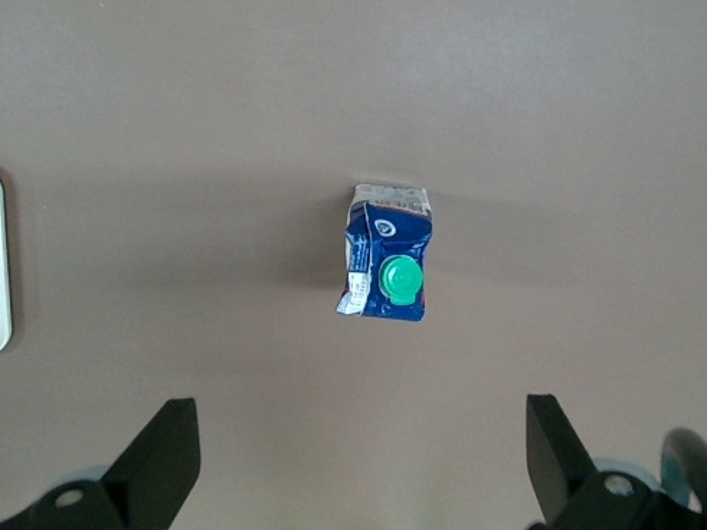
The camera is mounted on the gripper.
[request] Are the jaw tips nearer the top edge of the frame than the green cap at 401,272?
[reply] No.
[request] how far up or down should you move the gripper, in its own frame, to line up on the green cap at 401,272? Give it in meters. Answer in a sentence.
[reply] The TCP, moving up or down in the gripper frame to center on the green cap at 401,272, needs to go 0.022 m down.
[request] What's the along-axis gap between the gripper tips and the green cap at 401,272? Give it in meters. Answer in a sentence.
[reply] Along the tool axis, the green cap at 401,272 sits beyond the tool tip by 0.253 m.
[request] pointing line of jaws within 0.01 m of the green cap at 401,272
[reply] no
